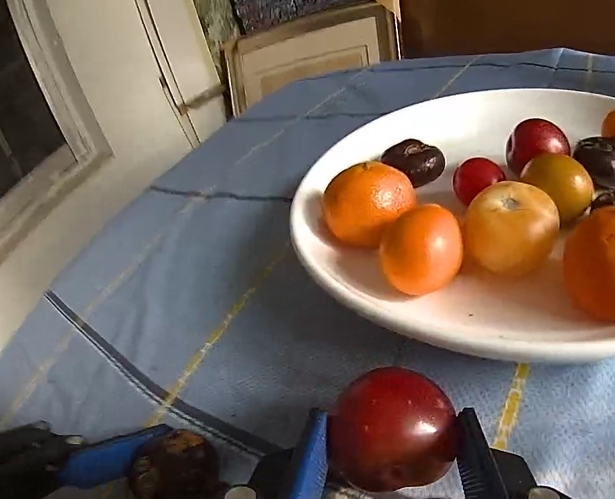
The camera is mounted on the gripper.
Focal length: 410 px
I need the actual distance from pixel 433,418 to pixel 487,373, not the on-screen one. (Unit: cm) 5.1 cm
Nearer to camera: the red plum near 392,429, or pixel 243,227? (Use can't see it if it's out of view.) The red plum near 392,429
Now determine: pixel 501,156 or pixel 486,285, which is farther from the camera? Pixel 501,156
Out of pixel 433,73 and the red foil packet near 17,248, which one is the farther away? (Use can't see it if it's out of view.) can't see it
